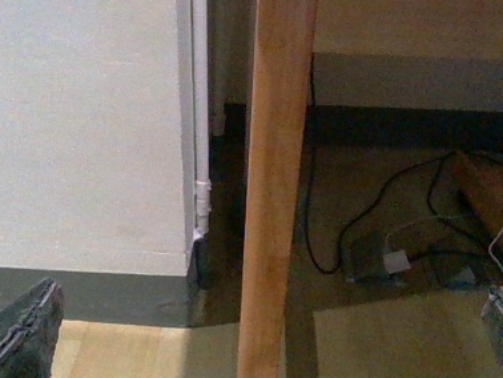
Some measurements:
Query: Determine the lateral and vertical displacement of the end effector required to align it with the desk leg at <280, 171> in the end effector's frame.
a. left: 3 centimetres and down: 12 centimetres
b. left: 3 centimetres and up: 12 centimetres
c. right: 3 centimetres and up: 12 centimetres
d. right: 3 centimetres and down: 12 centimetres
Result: d
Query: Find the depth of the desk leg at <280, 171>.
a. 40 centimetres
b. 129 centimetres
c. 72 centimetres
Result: a
